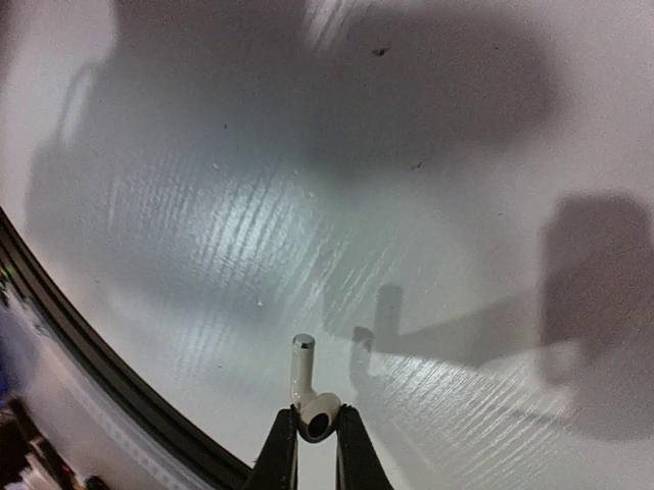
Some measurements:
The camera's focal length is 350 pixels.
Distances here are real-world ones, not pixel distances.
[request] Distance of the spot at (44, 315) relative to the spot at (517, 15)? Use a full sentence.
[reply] A string stretched from the spot at (517, 15) to the spot at (44, 315) would measure 349 millimeters.
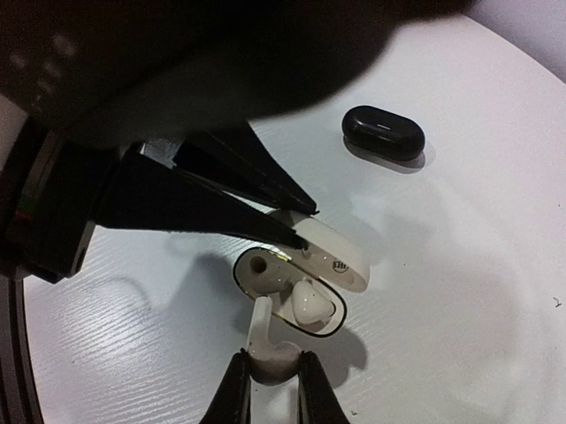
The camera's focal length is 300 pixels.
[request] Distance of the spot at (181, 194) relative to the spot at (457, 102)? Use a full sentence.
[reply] A string stretched from the spot at (457, 102) to the spot at (181, 194) would measure 291 millimeters.
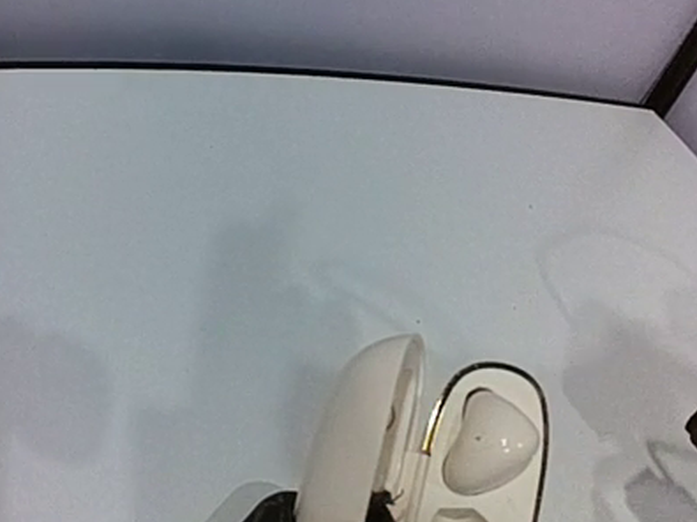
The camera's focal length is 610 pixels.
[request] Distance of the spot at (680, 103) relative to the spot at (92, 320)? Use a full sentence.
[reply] A string stretched from the spot at (92, 320) to the spot at (680, 103) would measure 853 millimeters.
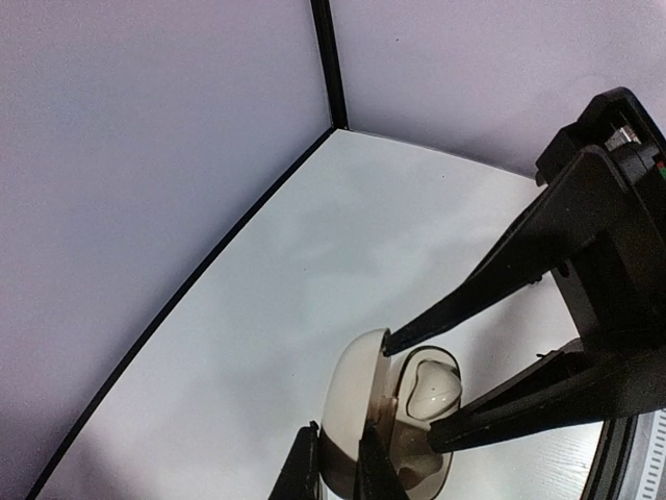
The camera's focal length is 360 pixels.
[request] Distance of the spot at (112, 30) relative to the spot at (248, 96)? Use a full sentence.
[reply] A string stretched from the spot at (248, 96) to the spot at (112, 30) would measure 301 millimeters.
